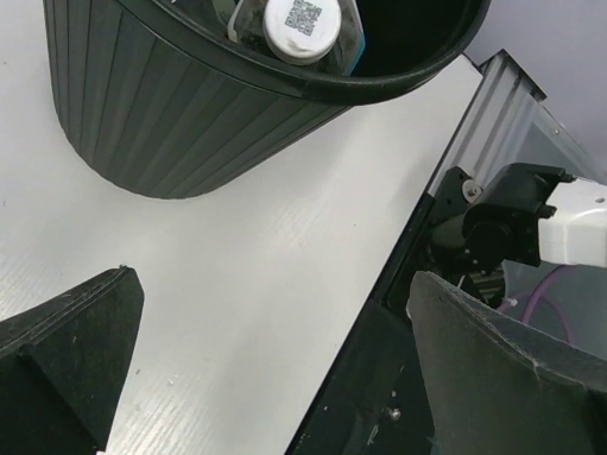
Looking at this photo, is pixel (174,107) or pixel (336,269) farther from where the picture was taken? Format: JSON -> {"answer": "pixel (336,269)"}
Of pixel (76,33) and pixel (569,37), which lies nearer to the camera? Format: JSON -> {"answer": "pixel (76,33)"}
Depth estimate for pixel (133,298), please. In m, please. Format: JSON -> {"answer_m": 0.144}
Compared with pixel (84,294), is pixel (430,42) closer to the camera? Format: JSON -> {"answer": false}
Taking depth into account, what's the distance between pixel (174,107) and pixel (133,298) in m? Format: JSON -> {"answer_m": 0.131}
